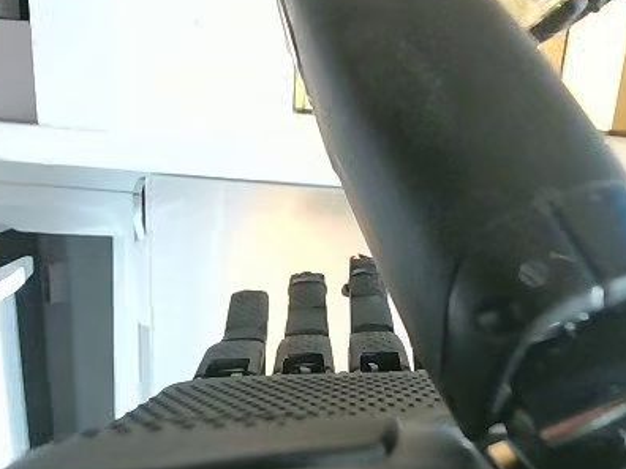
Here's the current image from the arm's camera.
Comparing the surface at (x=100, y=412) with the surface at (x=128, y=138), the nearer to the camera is the surface at (x=128, y=138).
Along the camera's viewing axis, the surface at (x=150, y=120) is 27.5 centimetres out.
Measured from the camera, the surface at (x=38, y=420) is 45.9 centimetres away.
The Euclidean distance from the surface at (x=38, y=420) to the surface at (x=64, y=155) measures 29.1 centimetres.
